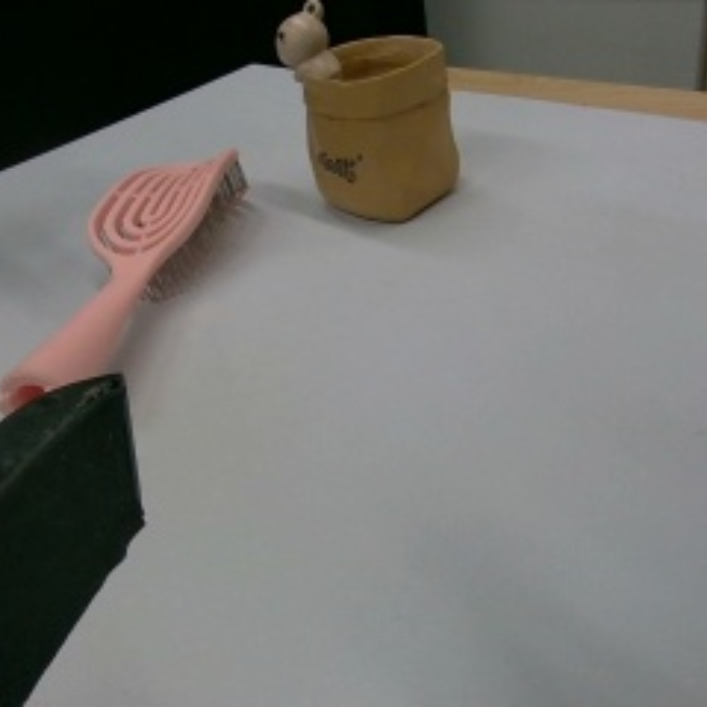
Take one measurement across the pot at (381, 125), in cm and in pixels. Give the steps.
True size: about 7.5 cm
Opposite edges: (307, 125), (446, 85)
Apparent size = sqrt((446 - 307)^2 + (125 - 85)^2) = 145 px
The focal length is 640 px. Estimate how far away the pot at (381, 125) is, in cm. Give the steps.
Distance from the camera = focal length * true size / apparent size = 640 * 7.5 / 145 = 33.1 cm
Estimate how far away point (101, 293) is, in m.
0.295
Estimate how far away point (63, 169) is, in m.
0.531
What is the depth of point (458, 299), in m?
0.282
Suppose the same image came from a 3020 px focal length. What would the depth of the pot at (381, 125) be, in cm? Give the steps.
Distance from the camera = focal length * true size / apparent size = 3020 * 7.5 / 145 = 156.2 cm
